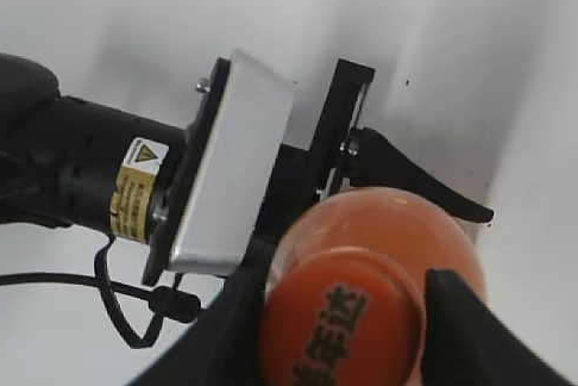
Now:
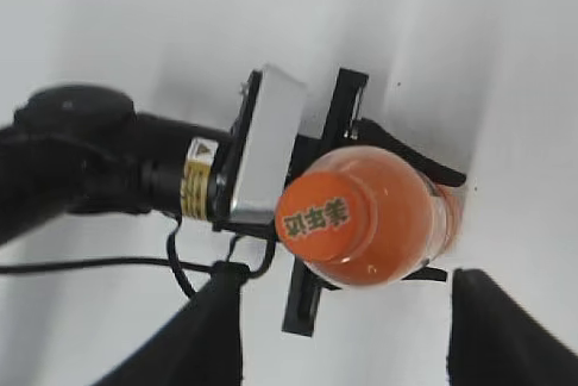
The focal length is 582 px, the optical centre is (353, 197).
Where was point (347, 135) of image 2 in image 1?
[344, 148]
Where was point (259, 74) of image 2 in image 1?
[227, 64]
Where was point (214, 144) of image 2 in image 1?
[162, 148]
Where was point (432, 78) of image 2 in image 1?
[450, 77]
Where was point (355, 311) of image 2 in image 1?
hidden
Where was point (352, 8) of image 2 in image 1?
out of view
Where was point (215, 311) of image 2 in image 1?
on the gripper
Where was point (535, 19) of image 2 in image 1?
out of view
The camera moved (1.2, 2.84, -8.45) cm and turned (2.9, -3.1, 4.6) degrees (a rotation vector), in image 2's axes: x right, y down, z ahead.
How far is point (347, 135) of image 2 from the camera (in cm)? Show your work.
In image 1: (344, 148)
Lens distortion: small
Without the rotation = (344, 148) rotated by (-2.9, 3.1, -4.6) degrees = (373, 177)
Parallax in y = 177 - 135 = 42 px
Pixels from centre = 177 - 197 = -20 px
Depth = (focal length * move down - pixels from centre * move ahead) / parallax = (582 * 2.84 - (-20) * (-8.45)) / 42 = (1652.88 - 169) / 42 = 1483.88 / 42 = 35.3 cm
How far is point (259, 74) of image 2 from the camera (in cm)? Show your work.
In image 1: (227, 64)
Lens distortion: small
Without the rotation = (227, 64) rotated by (-2.9, 3.1, -4.6) degrees = (252, 105)
Parallax in y = 105 - 74 = 31 px
Pixels from centre = 105 - 197 = -92 px
Depth = (focal length * move down - pixels from centre * move ahead) / parallax = (582 * 2.84 - (-92) * (-8.45)) / 31 = (1652.88 - 777.4) / 31 = 875.48 / 31 = 28.2 cm
